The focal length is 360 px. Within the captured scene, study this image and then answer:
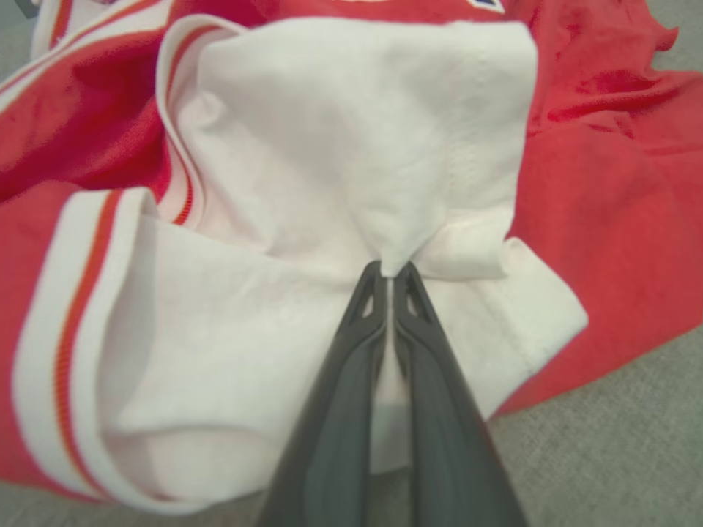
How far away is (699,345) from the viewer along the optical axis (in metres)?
0.104

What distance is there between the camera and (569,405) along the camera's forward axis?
3.76 inches

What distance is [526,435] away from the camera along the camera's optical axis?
0.302 feet

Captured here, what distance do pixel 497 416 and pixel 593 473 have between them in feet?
0.096

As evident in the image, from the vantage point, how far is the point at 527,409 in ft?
0.311

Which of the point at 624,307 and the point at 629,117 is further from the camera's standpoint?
the point at 629,117

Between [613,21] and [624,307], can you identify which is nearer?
[624,307]

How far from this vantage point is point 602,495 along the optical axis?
0.087 meters

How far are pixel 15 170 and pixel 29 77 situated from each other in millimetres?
23

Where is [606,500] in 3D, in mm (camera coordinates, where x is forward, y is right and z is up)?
(87, 66, -62)

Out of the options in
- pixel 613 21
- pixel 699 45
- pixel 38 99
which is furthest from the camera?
pixel 699 45

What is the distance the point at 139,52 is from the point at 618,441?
0.535 feet

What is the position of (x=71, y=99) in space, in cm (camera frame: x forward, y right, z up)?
(8.2, -6.4, 3.8)

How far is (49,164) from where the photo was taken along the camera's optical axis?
8.5 centimetres

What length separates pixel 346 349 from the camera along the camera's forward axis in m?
0.076

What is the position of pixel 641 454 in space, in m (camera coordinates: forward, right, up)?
(0.091, 0.080, -0.053)

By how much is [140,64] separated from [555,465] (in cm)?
15.0

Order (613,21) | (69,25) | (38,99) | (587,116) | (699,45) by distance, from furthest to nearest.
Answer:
(699,45)
(613,21)
(587,116)
(69,25)
(38,99)

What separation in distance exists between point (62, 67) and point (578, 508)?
16.2 centimetres

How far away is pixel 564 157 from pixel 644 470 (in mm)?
94

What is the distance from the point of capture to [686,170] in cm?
12.0

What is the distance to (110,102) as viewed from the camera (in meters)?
0.091

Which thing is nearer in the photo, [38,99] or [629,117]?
[38,99]
